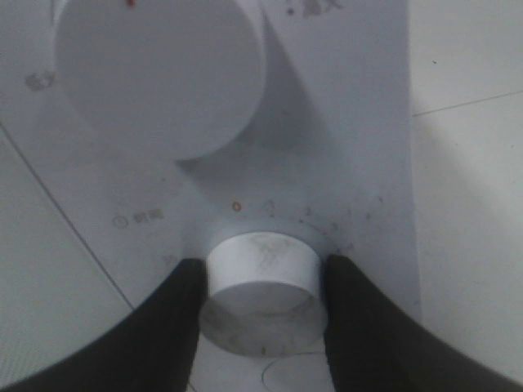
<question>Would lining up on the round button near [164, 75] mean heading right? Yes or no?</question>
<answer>No.</answer>
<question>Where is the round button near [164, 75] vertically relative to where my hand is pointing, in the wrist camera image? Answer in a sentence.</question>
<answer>In the gripper's frame, the round button near [164, 75] sits relative to its pointing line, up or down, at 6.3 centimetres up.</answer>
